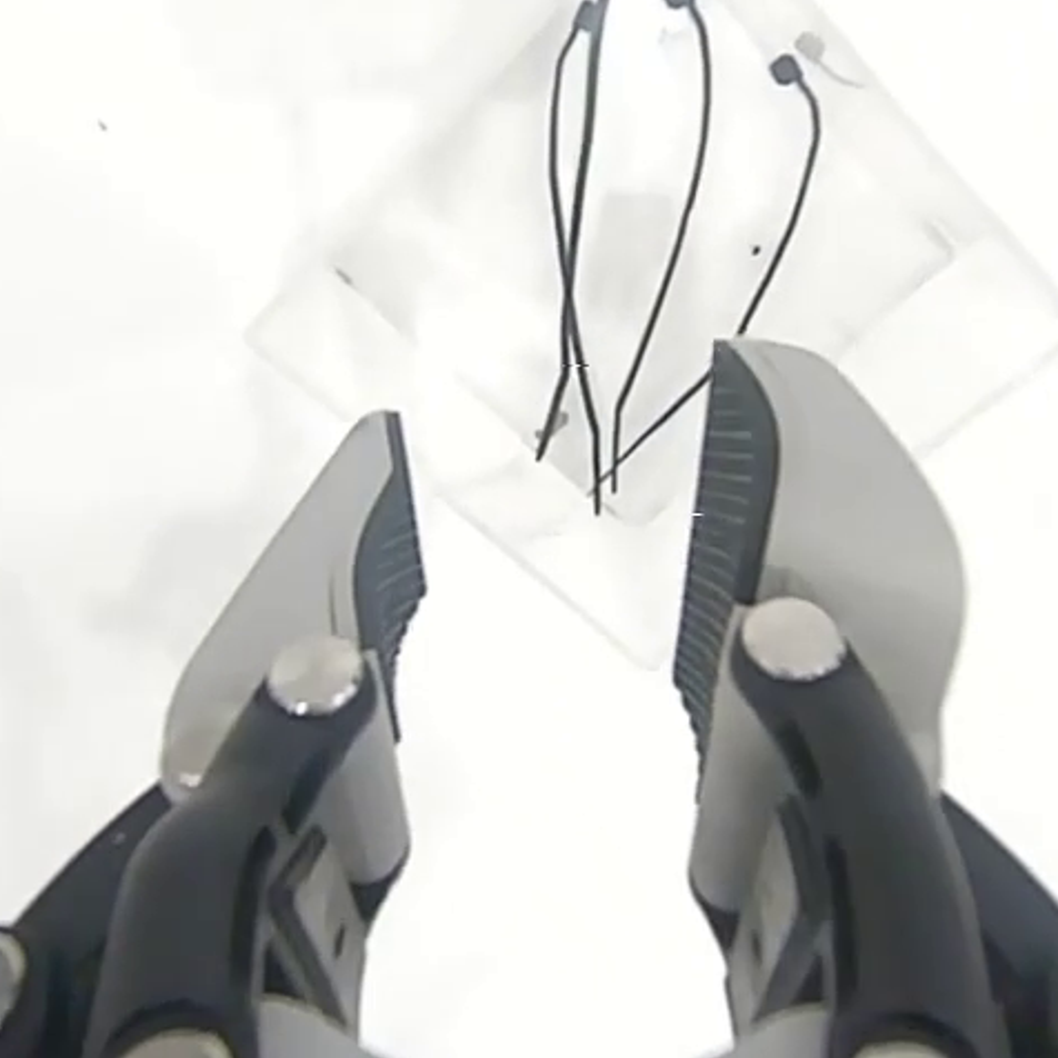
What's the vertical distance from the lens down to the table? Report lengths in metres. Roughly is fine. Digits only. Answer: 0.18
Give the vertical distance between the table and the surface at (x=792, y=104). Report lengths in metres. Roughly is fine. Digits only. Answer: 0.00
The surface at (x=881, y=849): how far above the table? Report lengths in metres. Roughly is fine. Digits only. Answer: 0.13
